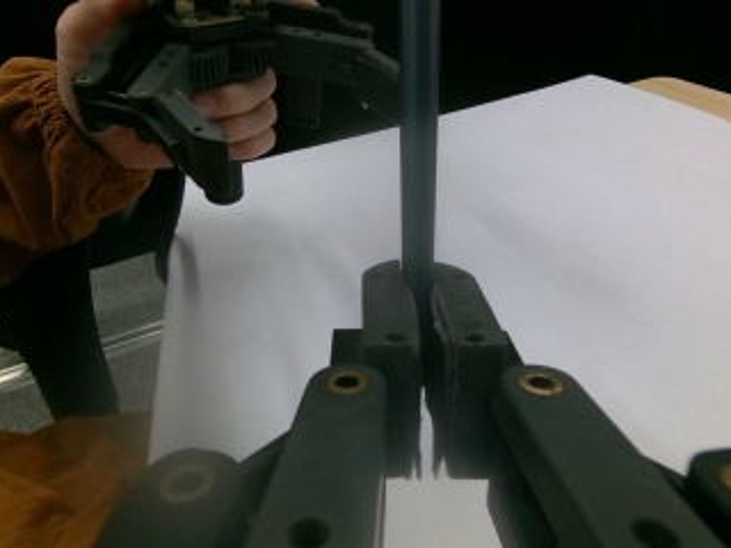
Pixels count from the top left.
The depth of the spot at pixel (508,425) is 2.7 inches.
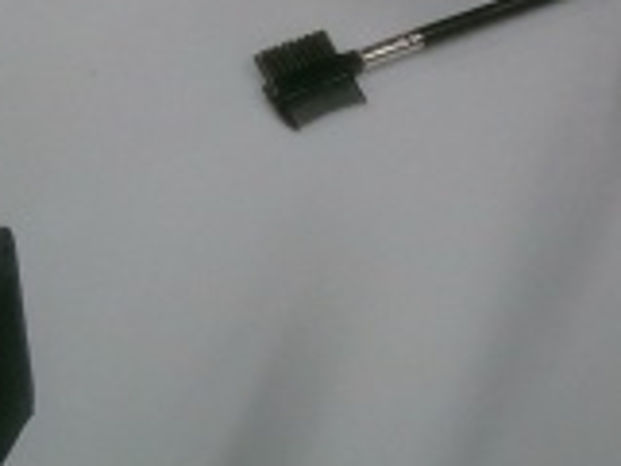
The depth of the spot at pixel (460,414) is 7.3 inches.
